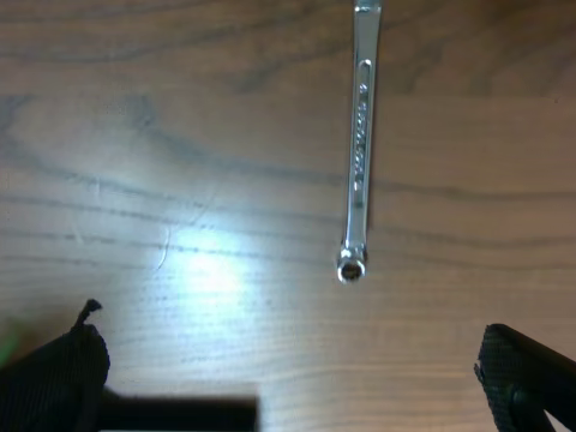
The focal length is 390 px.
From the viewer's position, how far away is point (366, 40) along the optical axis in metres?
0.170

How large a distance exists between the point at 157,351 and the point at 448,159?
0.673ft

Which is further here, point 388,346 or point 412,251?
point 388,346

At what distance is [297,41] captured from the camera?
0.562ft

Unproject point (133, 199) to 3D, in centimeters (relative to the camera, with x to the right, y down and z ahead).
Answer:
(-8.1, -0.9, 20.4)

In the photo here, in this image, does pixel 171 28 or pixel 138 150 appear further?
pixel 138 150

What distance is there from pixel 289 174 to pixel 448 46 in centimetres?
9.2

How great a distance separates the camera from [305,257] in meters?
0.217

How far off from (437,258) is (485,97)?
87 millimetres

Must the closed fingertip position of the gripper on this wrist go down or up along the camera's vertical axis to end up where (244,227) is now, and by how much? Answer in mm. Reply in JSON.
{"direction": "up", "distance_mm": 28}

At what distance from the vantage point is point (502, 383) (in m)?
0.085

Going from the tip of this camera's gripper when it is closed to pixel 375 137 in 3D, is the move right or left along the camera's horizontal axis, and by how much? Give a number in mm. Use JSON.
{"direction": "right", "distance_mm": 42}

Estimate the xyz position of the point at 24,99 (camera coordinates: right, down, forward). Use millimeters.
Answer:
(-125, -55, 183)

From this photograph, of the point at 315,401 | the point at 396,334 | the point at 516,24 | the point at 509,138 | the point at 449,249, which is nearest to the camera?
the point at 516,24

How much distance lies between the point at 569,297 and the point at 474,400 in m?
0.093

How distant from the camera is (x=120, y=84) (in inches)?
7.08

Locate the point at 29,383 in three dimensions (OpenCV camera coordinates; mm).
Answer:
(-47, 31, 71)

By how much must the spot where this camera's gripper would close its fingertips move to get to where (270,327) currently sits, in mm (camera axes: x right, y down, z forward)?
(-11, 33, 142)

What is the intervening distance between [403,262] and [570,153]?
9.8 centimetres

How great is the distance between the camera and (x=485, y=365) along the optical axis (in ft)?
0.307

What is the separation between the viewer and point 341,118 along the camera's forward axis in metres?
0.185

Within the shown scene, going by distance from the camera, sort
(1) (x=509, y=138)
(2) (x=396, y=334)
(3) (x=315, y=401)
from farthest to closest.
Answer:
(3) (x=315, y=401) > (2) (x=396, y=334) > (1) (x=509, y=138)

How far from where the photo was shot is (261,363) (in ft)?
0.818

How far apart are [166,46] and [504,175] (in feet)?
0.572

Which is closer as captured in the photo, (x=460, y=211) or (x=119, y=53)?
(x=119, y=53)

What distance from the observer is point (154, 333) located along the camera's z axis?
0.241m

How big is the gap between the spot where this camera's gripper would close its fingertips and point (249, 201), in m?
0.118
